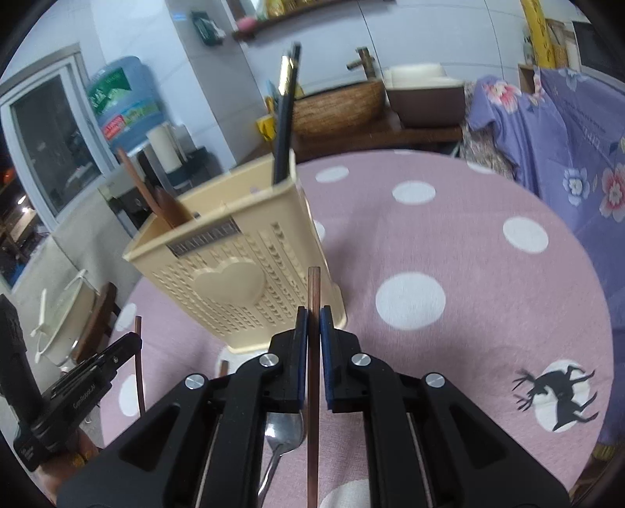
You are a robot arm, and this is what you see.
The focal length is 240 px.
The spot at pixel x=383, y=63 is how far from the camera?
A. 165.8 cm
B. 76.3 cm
B.
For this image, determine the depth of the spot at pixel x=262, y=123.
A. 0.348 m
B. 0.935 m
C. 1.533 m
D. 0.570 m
B.
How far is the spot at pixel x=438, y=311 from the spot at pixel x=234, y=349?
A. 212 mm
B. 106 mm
A.
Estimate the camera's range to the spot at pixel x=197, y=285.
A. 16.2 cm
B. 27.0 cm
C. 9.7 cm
A.
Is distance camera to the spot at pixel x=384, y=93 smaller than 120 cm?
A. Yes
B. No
A.
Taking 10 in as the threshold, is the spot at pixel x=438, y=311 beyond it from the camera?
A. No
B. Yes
A.
